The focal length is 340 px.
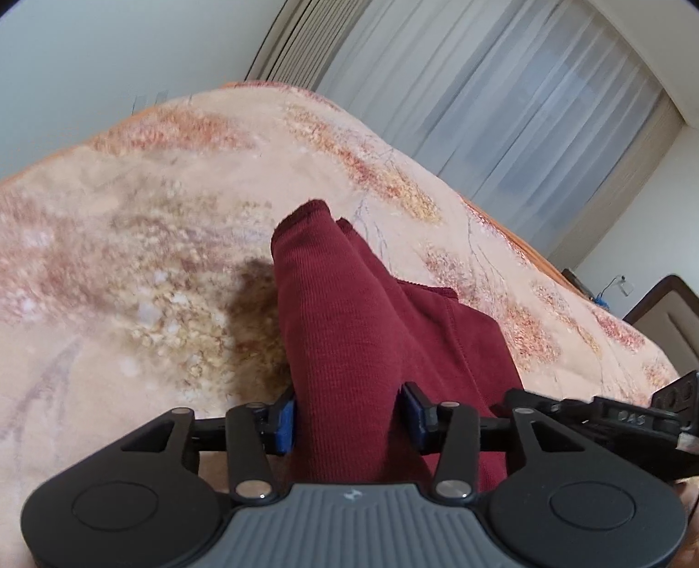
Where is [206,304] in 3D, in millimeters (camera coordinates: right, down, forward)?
(-94, 12, 211)

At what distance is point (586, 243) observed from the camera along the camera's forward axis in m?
2.569

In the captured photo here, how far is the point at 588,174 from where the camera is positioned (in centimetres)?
226.4

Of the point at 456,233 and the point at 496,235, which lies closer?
the point at 456,233

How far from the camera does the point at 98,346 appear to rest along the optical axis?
15.3cm

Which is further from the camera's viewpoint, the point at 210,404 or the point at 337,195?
the point at 337,195

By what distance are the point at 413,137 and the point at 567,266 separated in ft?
6.017

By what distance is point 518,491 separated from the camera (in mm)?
55

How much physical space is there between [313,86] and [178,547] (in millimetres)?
2699

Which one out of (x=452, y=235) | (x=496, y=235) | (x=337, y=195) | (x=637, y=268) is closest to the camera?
(x=337, y=195)

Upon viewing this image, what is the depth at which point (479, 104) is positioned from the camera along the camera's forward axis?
85.85 inches

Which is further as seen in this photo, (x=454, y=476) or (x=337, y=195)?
(x=337, y=195)

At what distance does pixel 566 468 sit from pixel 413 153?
8.740ft

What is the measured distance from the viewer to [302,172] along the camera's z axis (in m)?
0.395

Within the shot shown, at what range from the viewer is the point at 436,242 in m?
0.483

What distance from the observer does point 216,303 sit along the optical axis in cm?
21.6

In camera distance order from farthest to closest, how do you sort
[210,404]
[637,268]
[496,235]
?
[637,268], [496,235], [210,404]

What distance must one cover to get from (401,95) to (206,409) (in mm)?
2593

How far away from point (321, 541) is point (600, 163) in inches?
126.37

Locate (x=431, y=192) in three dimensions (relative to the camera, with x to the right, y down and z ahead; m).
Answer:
(0.151, -0.170, 0.606)

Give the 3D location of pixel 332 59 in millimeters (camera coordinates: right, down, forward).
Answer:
(-128, -1676, 2141)

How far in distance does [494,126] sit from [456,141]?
33.0 cm

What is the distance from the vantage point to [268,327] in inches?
8.83
